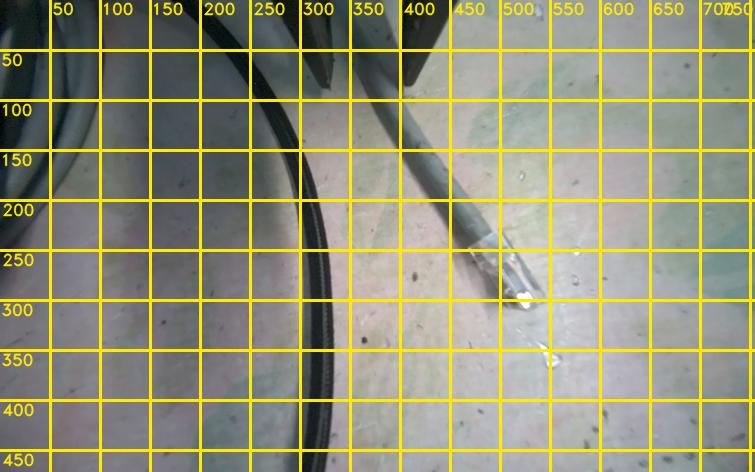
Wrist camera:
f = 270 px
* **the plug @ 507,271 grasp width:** 0.011 m.
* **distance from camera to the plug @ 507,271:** 0.085 m.
